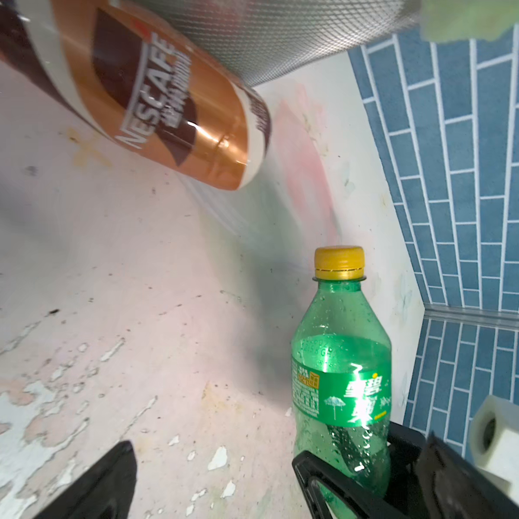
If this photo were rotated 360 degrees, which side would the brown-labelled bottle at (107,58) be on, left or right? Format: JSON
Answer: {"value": "left"}
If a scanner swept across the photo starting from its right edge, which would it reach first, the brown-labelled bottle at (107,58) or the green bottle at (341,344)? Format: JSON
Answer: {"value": "the green bottle"}
